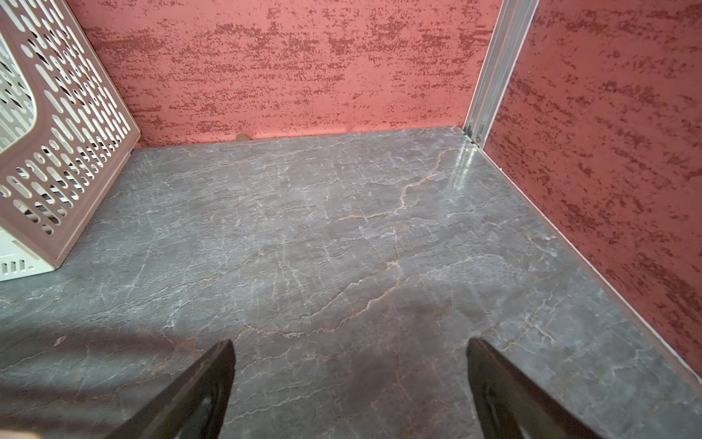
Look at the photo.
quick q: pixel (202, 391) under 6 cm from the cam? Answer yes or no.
No

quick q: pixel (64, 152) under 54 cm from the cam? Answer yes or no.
Yes

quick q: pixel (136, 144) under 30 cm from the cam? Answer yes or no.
No

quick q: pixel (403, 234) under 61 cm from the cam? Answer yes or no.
Yes

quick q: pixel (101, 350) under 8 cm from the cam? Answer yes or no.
No

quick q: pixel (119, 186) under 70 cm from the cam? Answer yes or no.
Yes

